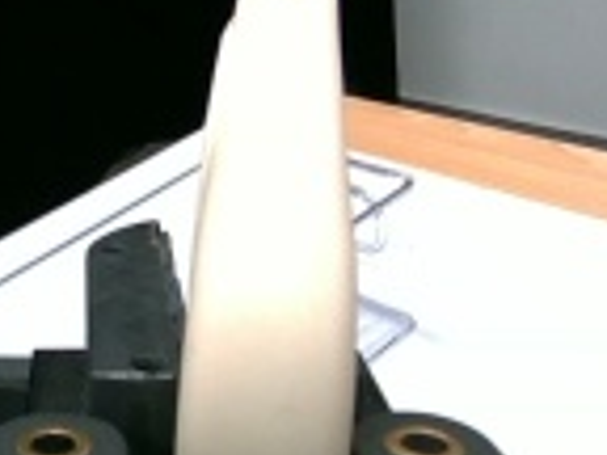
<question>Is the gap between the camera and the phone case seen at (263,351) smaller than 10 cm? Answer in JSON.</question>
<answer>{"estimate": true}</answer>
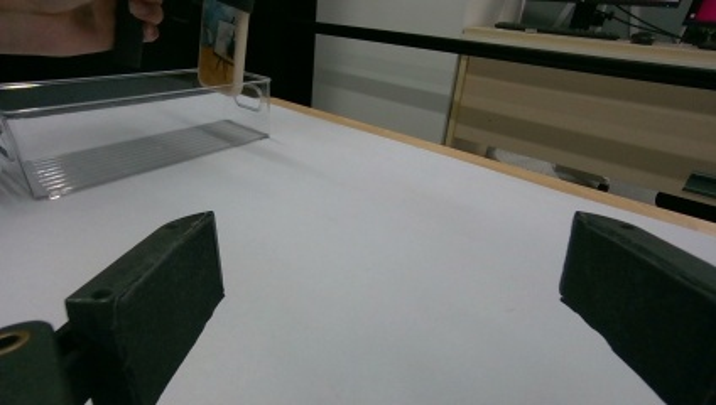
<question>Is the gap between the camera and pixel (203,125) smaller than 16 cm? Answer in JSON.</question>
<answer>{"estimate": false}</answer>
